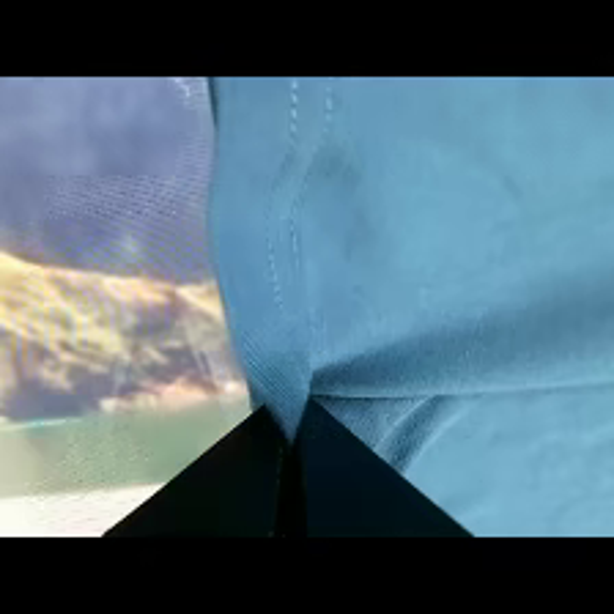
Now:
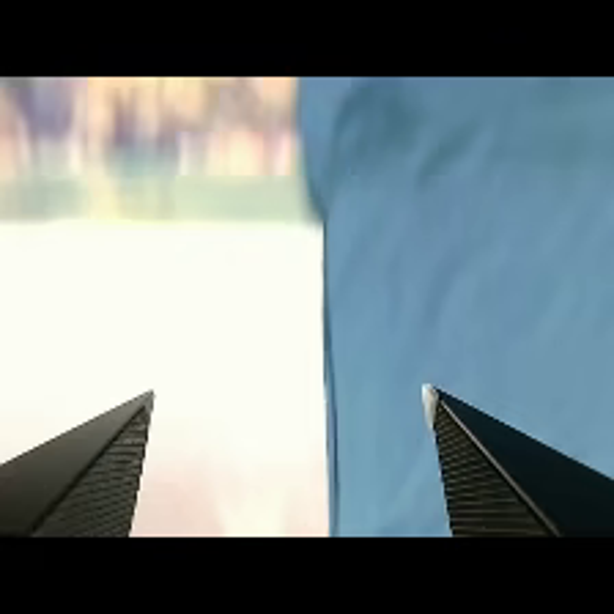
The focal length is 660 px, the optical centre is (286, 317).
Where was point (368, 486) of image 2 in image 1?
out of view
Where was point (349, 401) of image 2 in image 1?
out of view
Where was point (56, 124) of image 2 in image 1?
out of view
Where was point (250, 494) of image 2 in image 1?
out of view
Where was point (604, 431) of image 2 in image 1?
out of view
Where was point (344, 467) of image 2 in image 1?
out of view
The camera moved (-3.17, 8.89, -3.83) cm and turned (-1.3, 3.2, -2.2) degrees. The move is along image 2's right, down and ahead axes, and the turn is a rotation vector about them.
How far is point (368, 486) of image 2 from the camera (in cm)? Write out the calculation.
Same point in image 1: out of view, so can't triangulate
Estimated depth ≈ 35.9 cm
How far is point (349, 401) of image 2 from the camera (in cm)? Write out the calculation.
Same point in image 1: out of view, so can't triangulate
Estimated depth ≈ 31.9 cm
